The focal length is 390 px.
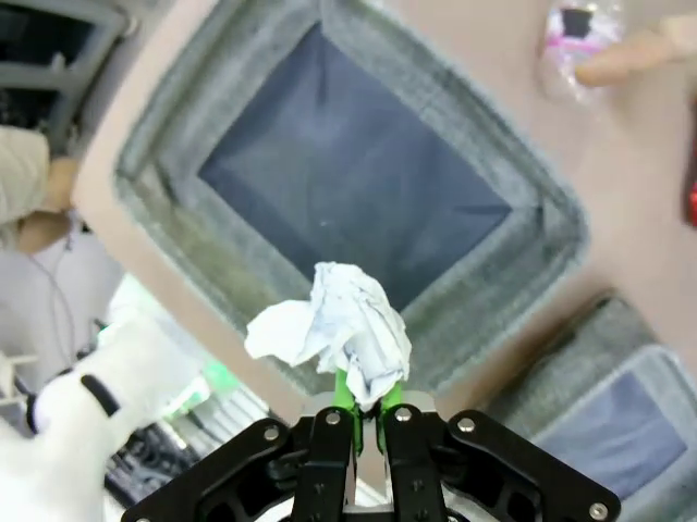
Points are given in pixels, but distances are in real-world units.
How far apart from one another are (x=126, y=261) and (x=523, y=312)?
1.211 ft

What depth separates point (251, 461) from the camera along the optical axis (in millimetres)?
91

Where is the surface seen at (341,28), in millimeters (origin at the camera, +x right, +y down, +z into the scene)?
(-4, -183, 261)

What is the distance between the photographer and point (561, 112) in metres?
0.256

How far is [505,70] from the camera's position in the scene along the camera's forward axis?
0.845 feet

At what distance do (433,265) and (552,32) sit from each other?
0.198 m

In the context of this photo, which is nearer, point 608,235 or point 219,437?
point 608,235

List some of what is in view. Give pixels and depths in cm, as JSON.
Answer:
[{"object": "crumpled paper ball", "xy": [338, 326], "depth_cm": 13.1}]

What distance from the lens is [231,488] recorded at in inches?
3.38

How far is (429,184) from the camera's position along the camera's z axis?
0.945 feet

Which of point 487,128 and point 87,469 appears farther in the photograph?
point 87,469

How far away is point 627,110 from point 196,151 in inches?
14.23

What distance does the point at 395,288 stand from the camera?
1.035 ft

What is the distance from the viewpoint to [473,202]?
0.284 meters

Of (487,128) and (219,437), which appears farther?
(219,437)

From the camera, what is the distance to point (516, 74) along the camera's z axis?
0.842 feet

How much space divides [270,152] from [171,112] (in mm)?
89

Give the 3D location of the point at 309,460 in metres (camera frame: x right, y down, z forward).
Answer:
(-0.009, 0.046, 0.090)
